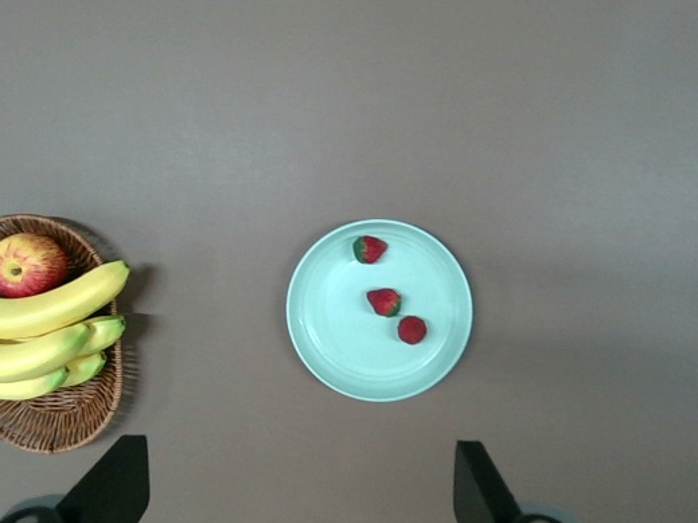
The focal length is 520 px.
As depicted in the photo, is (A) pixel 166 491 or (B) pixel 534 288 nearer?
(B) pixel 534 288

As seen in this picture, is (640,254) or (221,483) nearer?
(640,254)

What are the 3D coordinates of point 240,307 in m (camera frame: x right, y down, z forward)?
(-0.126, 0.053, 0.598)

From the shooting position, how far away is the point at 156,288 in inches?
23.71

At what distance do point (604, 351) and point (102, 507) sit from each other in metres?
0.570

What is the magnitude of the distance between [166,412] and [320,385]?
0.192 meters

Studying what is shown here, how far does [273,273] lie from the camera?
0.592 m

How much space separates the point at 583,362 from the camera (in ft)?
1.894

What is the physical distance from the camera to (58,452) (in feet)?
1.948

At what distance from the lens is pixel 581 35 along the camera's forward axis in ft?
1.795

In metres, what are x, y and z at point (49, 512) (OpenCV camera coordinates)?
(-0.063, 0.053, 0.106)

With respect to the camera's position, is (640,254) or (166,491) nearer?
(640,254)

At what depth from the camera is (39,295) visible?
1.784ft

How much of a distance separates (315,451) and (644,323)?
39.5 cm

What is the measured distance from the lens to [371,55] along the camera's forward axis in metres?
0.562

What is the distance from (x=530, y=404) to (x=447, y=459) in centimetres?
11.4

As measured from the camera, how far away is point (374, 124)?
1.866 feet

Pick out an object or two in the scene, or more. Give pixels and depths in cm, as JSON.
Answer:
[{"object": "plate", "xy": [328, 338], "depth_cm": 58.6}]
